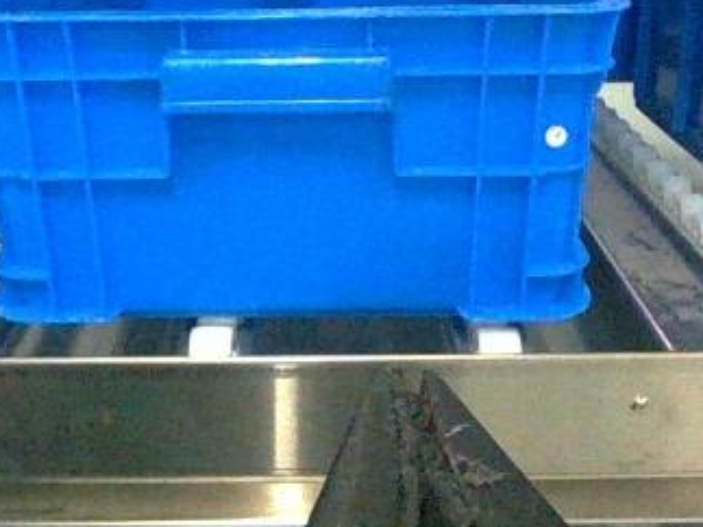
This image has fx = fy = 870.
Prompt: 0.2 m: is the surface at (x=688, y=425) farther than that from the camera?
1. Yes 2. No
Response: 1

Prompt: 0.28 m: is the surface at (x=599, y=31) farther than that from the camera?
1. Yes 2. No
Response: 1

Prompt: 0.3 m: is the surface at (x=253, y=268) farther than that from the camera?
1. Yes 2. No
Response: 1

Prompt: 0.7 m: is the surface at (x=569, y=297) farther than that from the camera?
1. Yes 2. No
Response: 2

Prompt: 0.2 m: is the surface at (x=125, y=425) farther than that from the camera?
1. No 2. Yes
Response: 2

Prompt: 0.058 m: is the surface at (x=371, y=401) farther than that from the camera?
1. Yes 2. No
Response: 1

